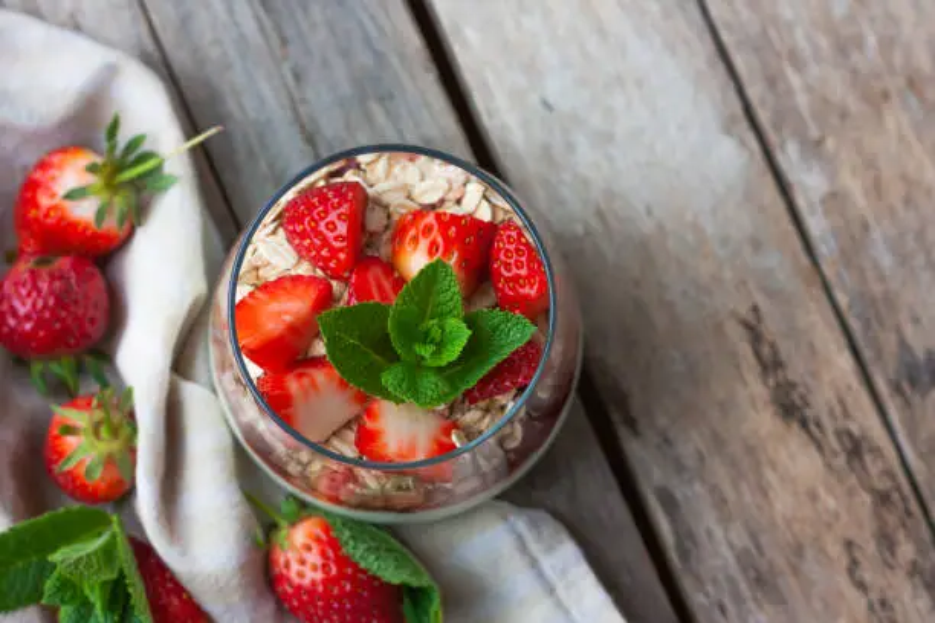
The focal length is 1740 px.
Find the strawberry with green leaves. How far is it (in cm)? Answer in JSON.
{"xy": [89, 196], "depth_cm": 47.8}
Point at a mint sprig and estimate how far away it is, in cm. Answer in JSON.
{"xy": [420, 341], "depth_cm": 41.0}
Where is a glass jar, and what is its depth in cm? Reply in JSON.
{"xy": [402, 478], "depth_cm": 42.6}
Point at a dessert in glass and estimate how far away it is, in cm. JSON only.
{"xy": [394, 335], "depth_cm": 41.1}
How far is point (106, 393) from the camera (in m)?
0.479
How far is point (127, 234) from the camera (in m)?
0.490
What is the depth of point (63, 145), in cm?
49.5
